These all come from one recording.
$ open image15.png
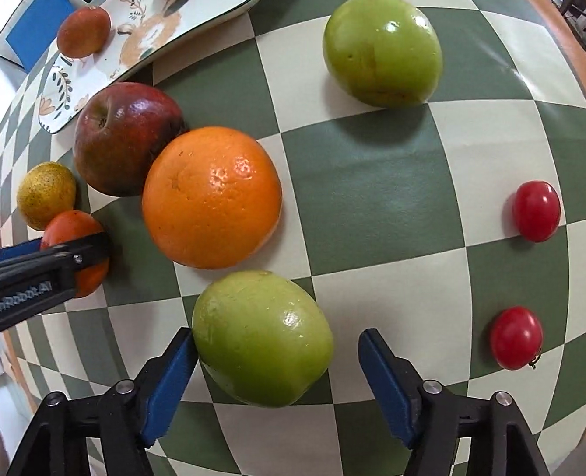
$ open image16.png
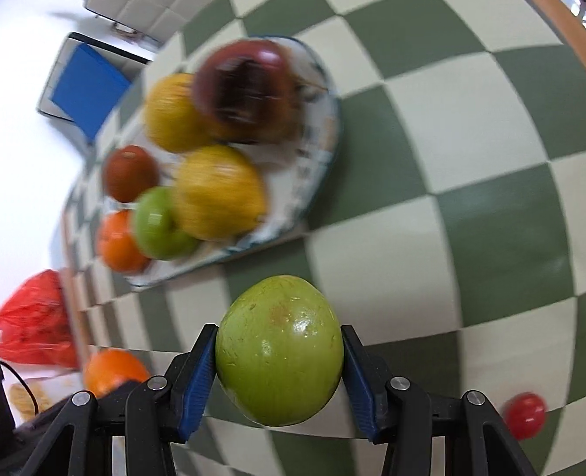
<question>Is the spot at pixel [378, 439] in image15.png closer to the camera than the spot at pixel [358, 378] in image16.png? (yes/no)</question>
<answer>No</answer>
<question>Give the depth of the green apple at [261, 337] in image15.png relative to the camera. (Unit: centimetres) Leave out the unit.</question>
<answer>8.8</answer>
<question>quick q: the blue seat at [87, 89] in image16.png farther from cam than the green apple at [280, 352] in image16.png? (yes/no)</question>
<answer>Yes</answer>
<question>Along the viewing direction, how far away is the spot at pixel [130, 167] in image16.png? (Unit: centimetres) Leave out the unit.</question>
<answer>20.1</answer>
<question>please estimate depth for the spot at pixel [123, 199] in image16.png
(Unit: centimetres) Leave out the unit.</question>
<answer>21.5</answer>
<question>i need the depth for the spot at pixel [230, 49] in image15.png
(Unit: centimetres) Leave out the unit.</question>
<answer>14.0</answer>
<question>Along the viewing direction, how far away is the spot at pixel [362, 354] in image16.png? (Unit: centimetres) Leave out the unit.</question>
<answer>9.1</answer>
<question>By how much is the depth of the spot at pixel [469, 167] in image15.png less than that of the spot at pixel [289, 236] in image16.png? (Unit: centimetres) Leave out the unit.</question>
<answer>6.6</answer>
